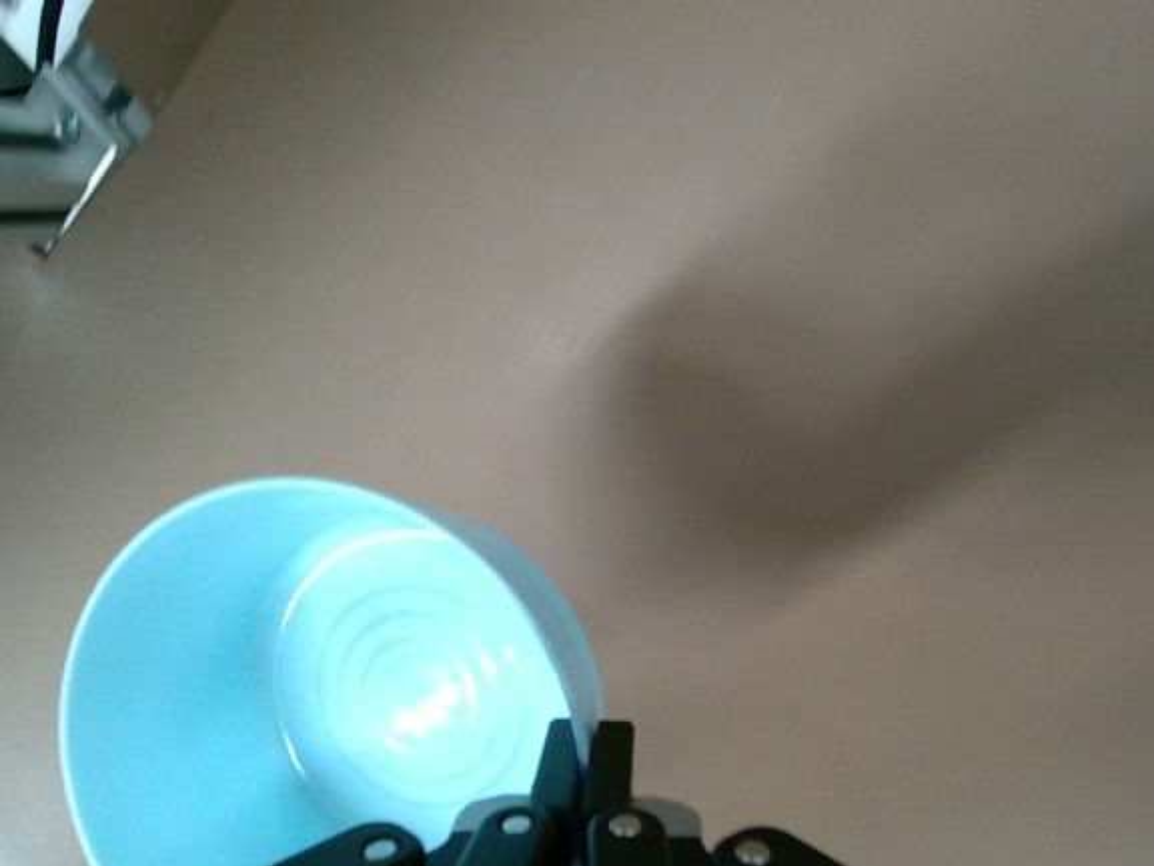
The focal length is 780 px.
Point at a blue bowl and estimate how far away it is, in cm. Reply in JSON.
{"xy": [309, 660], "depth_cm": 20.0}
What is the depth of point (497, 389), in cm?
30.1
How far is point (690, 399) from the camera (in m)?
0.281
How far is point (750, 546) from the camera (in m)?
0.293
